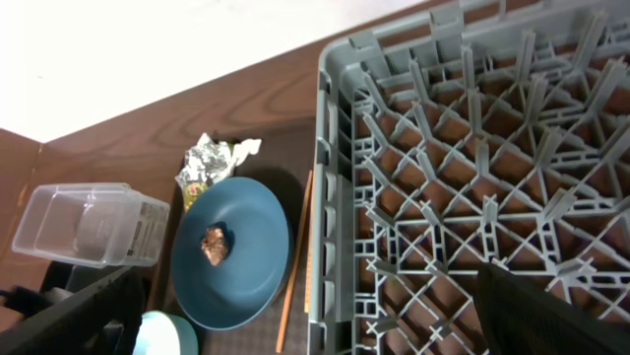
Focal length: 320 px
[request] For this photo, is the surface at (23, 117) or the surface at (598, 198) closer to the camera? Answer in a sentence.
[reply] The nearer one is the surface at (598, 198).
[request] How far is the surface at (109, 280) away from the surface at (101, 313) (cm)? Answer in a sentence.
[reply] The distance is about 1.0cm.
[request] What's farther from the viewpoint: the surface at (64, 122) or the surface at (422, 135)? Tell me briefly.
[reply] The surface at (64, 122), by depth.
